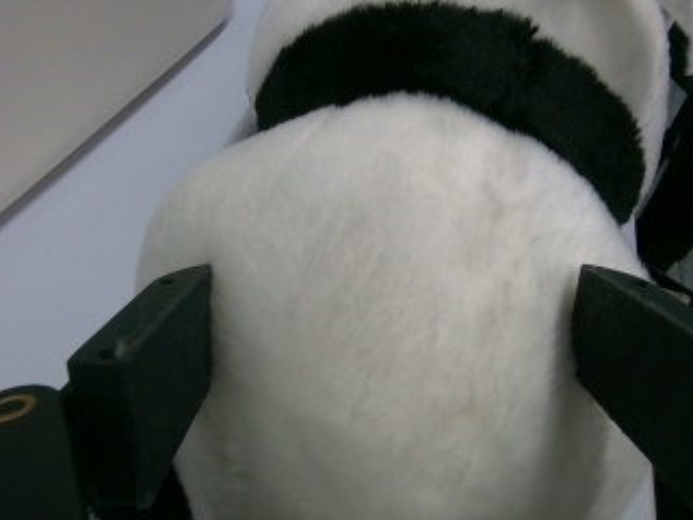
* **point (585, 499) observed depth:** 9.5 cm
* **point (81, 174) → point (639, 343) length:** 23.9 cm
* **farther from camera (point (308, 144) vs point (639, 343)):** Point (308, 144)
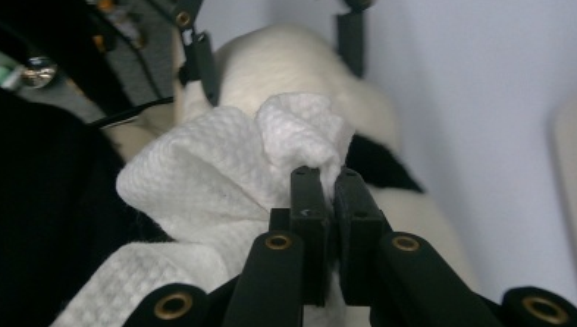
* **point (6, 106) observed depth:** 29.9 cm
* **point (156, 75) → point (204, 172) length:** 113.8 cm
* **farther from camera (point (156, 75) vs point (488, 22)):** Point (156, 75)
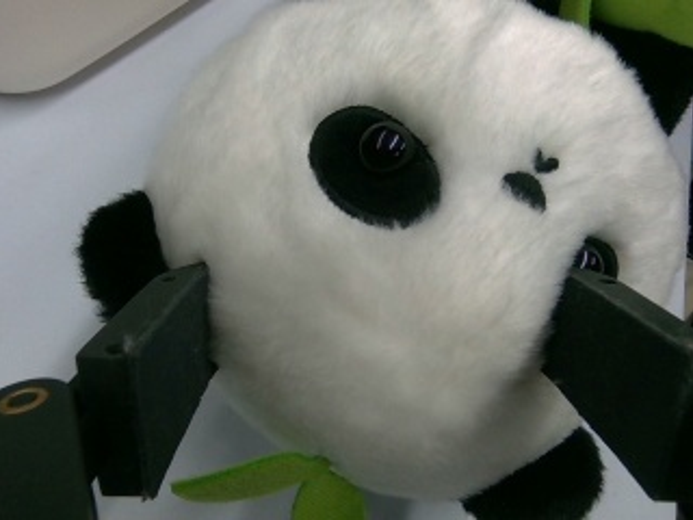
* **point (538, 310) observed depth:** 8.3 cm
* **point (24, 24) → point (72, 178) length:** 5.8 cm
